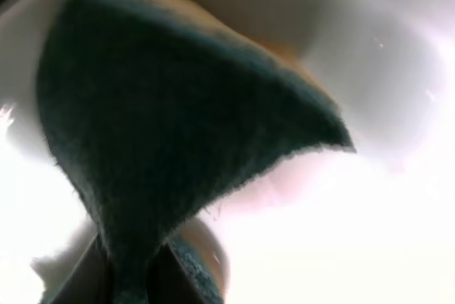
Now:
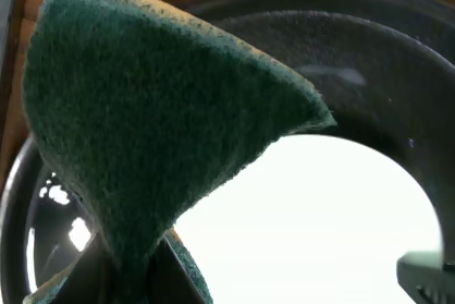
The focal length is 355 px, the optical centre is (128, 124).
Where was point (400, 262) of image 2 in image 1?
out of view
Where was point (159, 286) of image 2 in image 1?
on the gripper
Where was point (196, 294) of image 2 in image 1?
on the gripper
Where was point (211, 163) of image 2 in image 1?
on the gripper
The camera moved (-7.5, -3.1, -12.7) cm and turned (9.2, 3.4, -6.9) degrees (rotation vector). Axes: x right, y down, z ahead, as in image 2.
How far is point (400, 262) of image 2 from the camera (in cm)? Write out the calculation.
In image 1: out of view, so can't triangulate
Depth by eye ~ 23.1 cm
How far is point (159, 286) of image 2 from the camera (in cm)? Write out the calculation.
In image 1: it moves with the camera, so can't triangulate
Depth by eye ~ 6.6 cm
